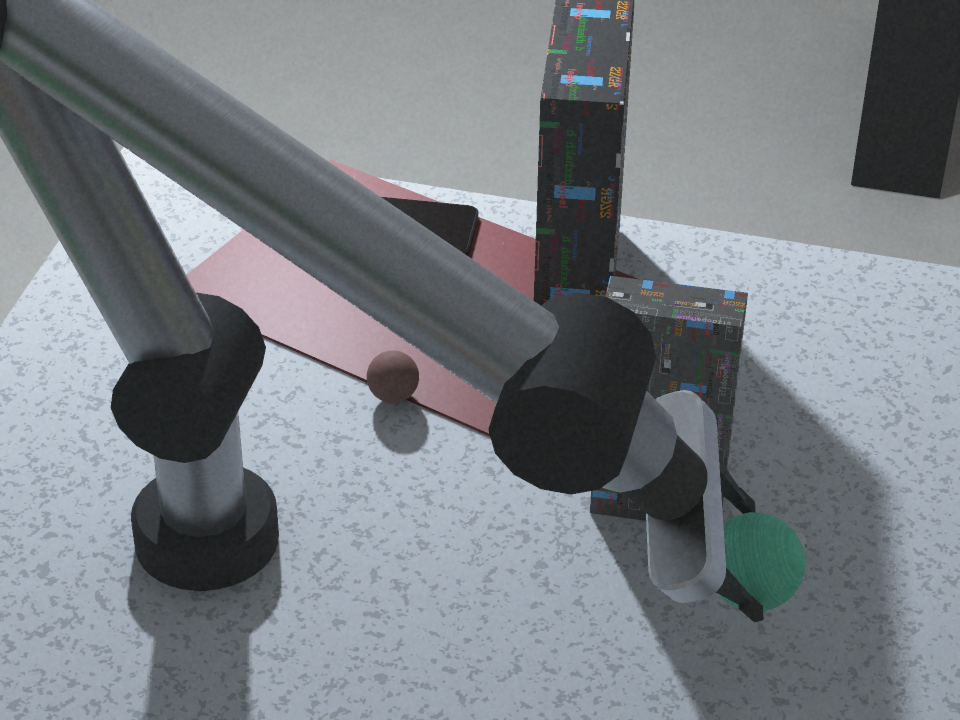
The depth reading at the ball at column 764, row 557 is 1.29 meters.
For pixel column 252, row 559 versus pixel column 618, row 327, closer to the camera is pixel column 618, row 327.
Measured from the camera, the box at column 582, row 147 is 1.48 meters away.
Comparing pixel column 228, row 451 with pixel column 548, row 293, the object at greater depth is pixel column 548, row 293.
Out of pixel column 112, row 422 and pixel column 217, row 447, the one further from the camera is pixel column 112, row 422.
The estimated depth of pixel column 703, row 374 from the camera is 1.37 meters.
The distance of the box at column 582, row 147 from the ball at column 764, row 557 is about 0.35 meters.
